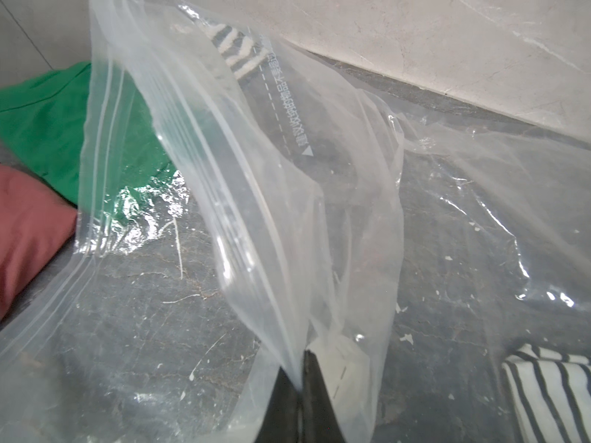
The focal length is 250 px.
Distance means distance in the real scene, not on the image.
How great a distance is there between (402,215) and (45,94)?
51.2 centimetres

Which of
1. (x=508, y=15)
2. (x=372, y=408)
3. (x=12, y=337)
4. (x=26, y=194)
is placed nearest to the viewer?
(x=372, y=408)

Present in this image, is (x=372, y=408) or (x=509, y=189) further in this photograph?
(x=509, y=189)

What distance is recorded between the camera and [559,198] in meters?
0.280

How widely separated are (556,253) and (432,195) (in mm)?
131

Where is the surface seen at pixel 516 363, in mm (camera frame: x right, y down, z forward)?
(183, 109, 198)

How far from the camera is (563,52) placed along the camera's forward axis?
0.989 feet

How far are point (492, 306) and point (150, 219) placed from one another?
1.142 ft

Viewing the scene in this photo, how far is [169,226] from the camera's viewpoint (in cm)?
26.7

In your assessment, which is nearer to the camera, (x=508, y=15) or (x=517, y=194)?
(x=517, y=194)

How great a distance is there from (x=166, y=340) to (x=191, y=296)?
0.121ft

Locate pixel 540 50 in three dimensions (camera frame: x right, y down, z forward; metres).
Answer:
(0.322, -0.209, 0.311)

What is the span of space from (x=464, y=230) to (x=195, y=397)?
0.956 feet

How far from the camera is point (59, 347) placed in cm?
21.2

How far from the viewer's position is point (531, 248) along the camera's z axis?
249mm

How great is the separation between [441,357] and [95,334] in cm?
29.0

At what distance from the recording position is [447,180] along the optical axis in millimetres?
295

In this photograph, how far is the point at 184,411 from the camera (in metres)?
0.187

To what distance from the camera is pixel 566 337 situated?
206 mm

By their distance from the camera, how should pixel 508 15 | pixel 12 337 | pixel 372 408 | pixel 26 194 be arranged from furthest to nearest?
1. pixel 508 15
2. pixel 26 194
3. pixel 12 337
4. pixel 372 408

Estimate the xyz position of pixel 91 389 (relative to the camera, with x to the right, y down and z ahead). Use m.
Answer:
(-0.155, 0.120, 0.196)

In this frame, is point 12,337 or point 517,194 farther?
point 517,194

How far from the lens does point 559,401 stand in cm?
18.4
